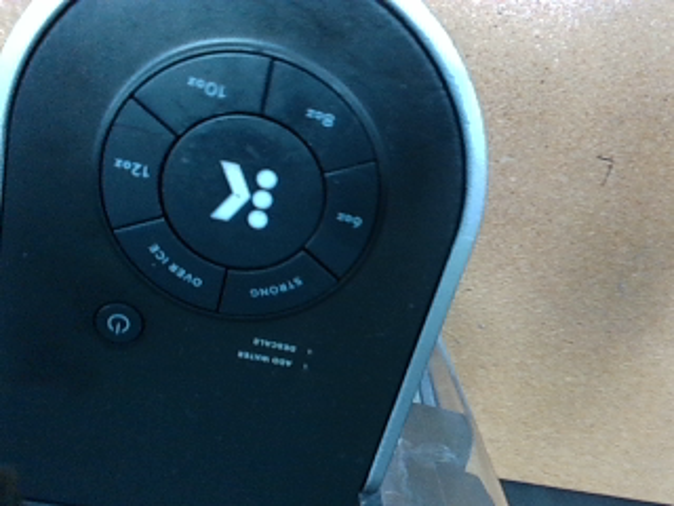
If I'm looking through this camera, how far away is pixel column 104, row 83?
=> 14.2cm
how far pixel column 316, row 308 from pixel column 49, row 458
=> 8.7cm
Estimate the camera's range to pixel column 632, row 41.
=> 45.0cm
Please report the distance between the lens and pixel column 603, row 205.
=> 49.9cm
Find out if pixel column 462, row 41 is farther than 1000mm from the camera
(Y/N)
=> N
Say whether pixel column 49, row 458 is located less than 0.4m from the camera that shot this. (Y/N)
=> Y
